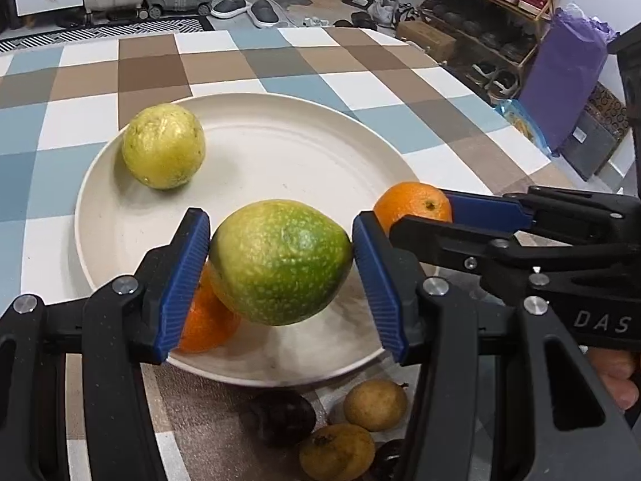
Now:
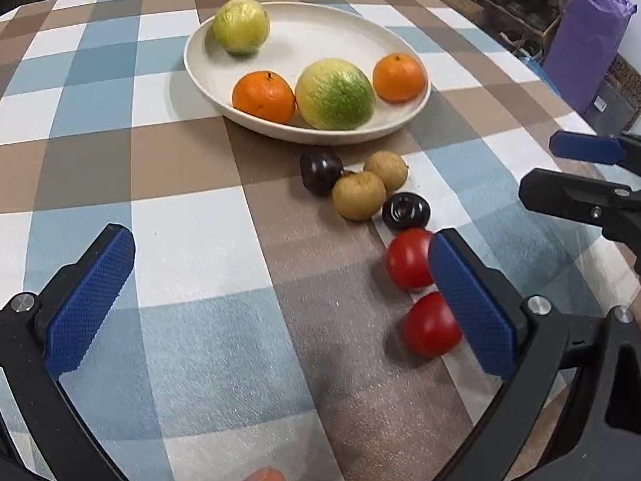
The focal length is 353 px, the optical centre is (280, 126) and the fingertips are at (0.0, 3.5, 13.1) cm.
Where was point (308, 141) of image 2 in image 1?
[261, 384]
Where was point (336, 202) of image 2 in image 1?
[303, 467]
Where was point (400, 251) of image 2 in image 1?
out of view
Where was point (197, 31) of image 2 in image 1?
[105, 151]
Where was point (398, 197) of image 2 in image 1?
[388, 453]
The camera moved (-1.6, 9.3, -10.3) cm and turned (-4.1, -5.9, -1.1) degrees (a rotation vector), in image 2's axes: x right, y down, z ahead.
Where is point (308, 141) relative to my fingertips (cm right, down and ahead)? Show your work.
In image 1: (261, 384)
Lens distortion: too large to triangulate
Estimated depth ≈ 23.8 cm
Right of the camera = (x − centre x) × depth / focal length = (308 − 280) × 23.8 / 353 = 1.9 cm
Down from the camera = (y − centre y) × depth / focal length = (141 − 126) × 23.8 / 353 = 1.0 cm
Offset = (right, down, depth) − fingertips = (1.9, 1.0, 23.8) − (0.0, 3.5, 13.1) = (1.9, -2.5, 10.7) cm
Would the fingertips close on that exact spot? no
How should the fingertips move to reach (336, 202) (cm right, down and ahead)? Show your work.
In image 1: (303, 467)
Lens distortion: too large to triangulate
Estimated depth ≈ 20.8 cm
Right of the camera ≈ 3.4 cm
Down from the camera ≈ 4.6 cm
Offset = (right, down, depth) − fingertips = (3.4, 4.6, 20.8) − (0.0, 3.5, 13.1) = (3.4, 1.1, 7.7) cm
Would the fingertips close on that exact spot? no
